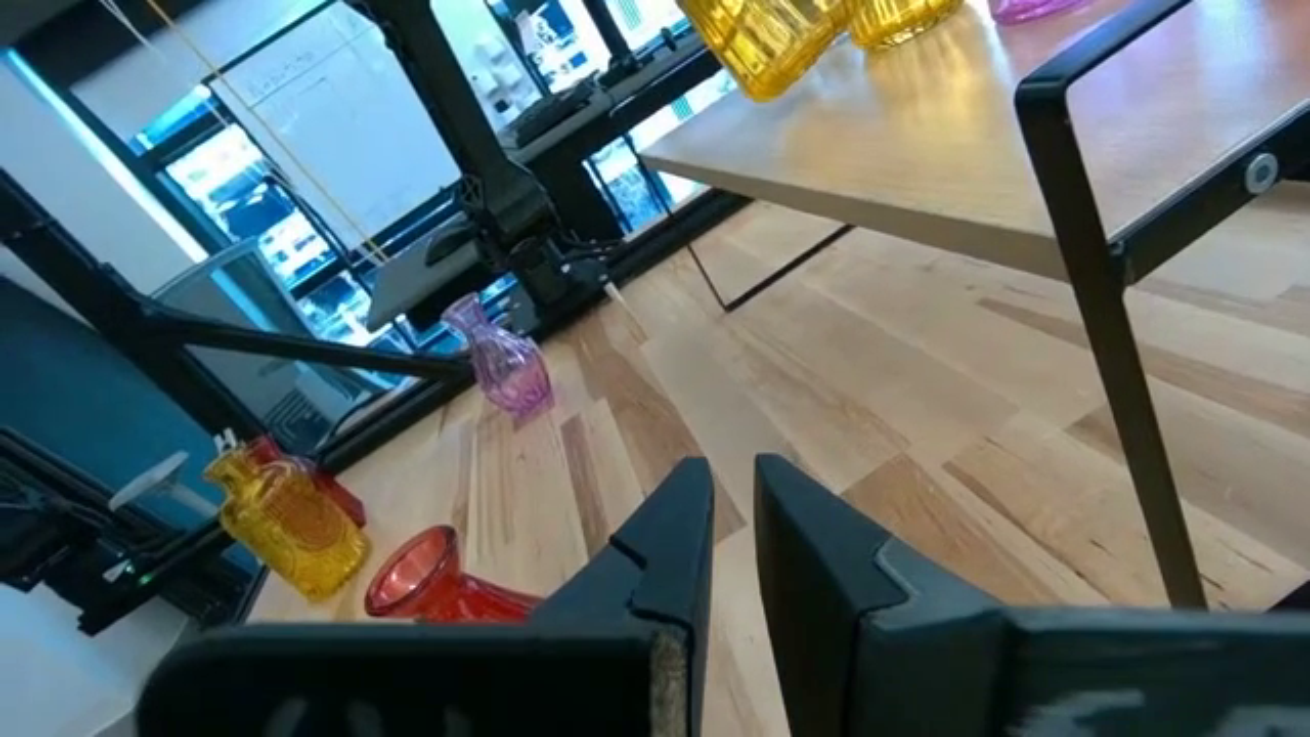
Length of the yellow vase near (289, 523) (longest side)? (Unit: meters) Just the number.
0.131
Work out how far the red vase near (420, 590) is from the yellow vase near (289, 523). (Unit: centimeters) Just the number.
32.0
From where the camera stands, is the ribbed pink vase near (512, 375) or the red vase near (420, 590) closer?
red vase
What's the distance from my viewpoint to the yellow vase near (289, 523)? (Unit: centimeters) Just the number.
50.1
